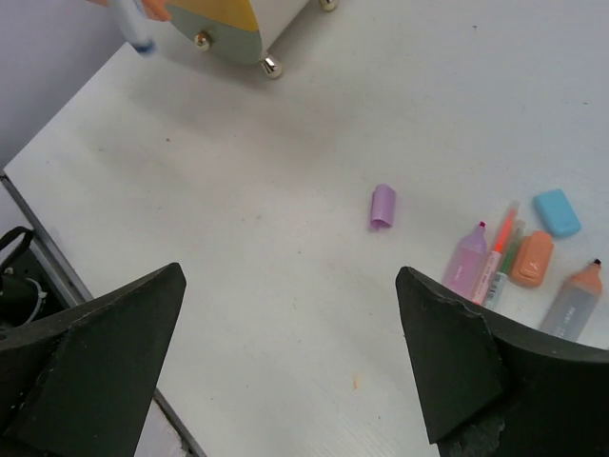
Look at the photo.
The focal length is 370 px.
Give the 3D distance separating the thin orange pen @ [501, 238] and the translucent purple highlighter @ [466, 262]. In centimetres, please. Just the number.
3.9
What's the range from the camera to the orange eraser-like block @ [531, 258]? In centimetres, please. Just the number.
30.3
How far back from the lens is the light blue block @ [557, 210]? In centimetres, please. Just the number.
31.0
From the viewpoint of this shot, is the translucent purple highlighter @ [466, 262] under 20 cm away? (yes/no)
No
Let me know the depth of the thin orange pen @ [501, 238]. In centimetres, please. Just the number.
32.6
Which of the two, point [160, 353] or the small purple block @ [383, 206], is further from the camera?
small purple block @ [383, 206]
